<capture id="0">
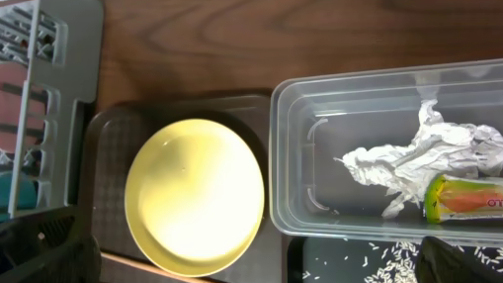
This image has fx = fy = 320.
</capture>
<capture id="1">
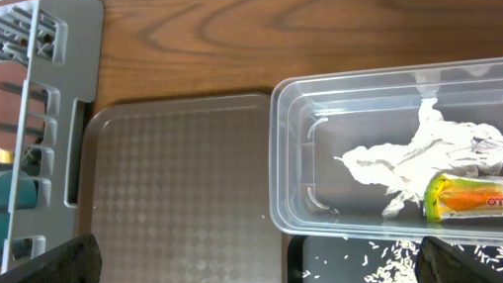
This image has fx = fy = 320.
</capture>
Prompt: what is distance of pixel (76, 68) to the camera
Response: about 454 mm

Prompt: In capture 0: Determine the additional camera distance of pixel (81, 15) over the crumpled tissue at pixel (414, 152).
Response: about 154 mm

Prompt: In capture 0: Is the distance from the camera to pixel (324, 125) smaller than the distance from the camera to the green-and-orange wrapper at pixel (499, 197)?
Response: no

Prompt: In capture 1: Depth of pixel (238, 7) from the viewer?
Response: about 427 mm

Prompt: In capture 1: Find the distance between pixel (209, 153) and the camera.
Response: about 405 mm

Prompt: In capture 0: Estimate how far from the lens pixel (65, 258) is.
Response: about 80 mm

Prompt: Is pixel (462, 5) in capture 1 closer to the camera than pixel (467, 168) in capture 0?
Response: no

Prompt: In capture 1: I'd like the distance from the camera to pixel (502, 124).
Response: about 309 mm

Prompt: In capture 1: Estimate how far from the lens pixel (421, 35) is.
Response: about 350 mm

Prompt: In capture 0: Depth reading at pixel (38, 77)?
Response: about 401 mm

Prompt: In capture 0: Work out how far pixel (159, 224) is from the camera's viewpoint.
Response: about 411 mm

